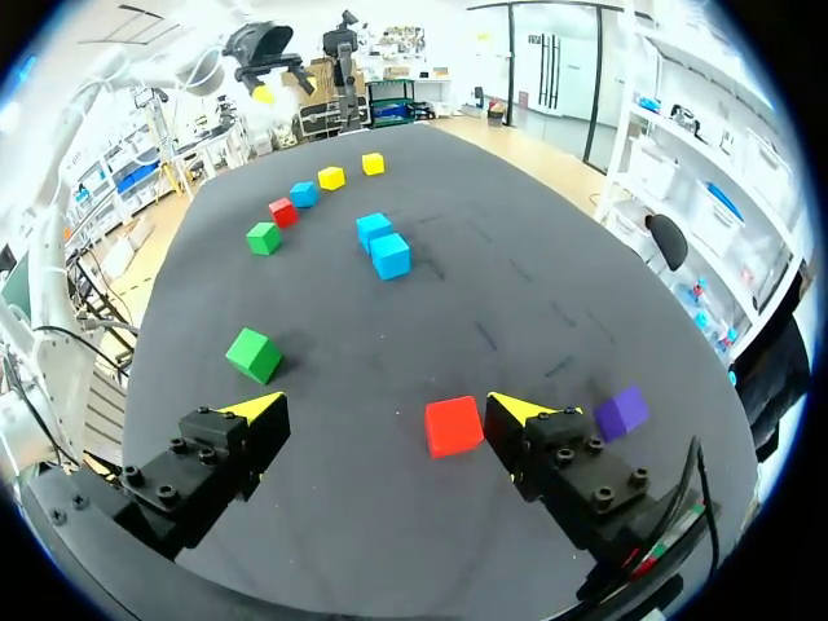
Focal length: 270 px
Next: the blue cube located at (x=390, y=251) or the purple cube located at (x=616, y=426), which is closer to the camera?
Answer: purple cube
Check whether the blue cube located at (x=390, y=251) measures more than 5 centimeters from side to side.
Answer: No.
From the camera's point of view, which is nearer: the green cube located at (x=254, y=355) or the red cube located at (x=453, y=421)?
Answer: red cube
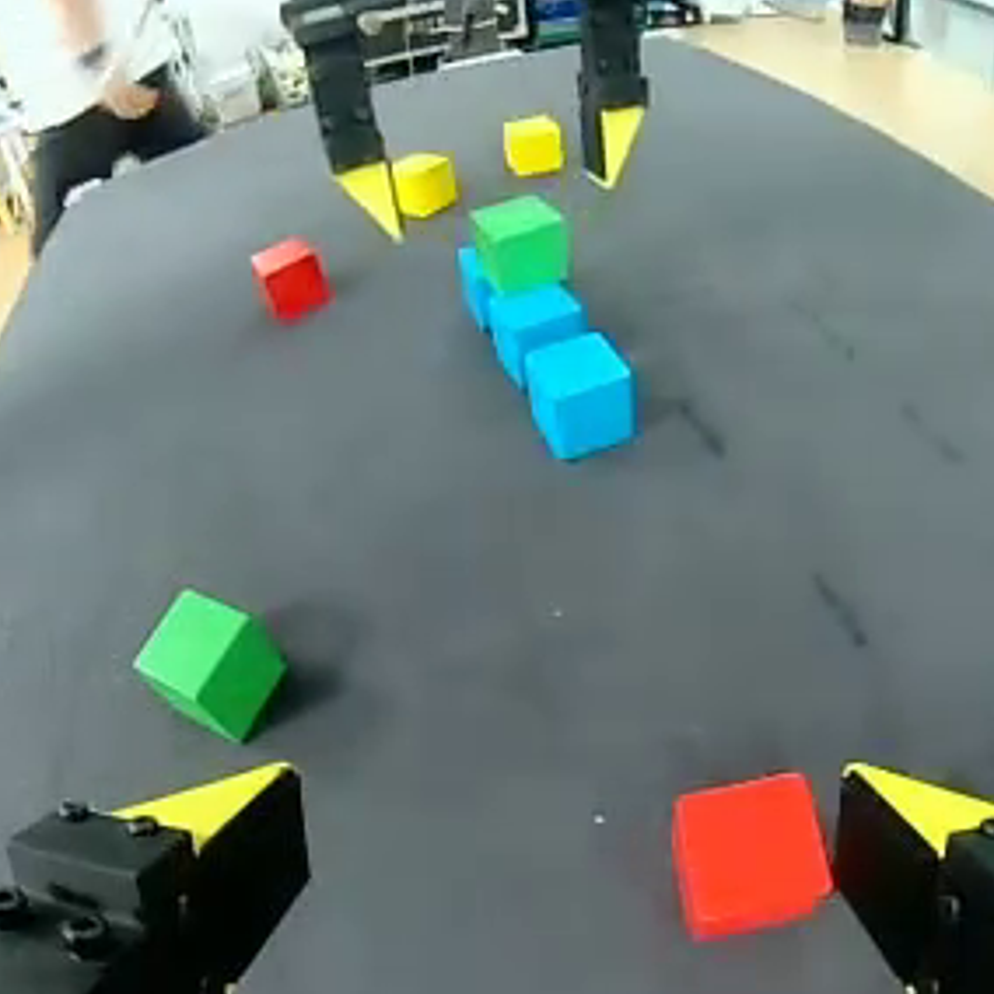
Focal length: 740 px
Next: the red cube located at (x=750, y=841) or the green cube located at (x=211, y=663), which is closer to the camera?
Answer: red cube
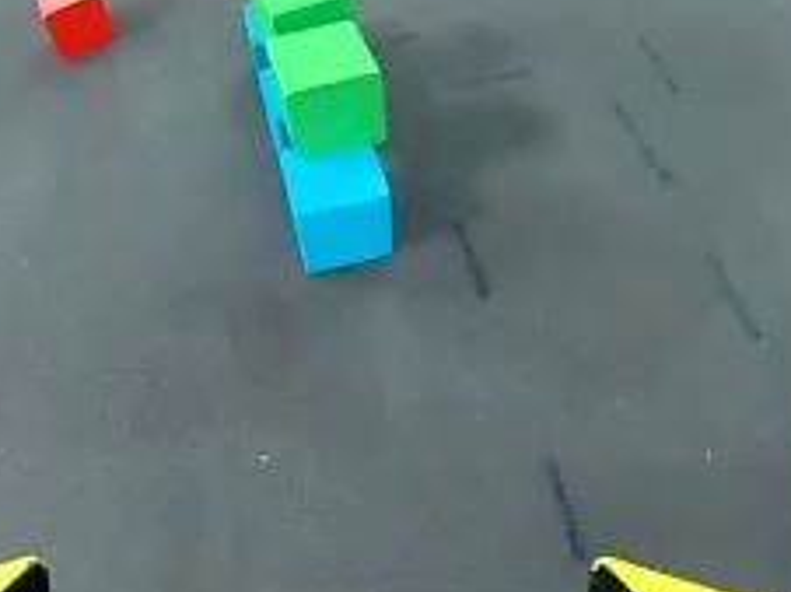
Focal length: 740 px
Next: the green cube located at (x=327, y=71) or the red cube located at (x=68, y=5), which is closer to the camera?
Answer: green cube
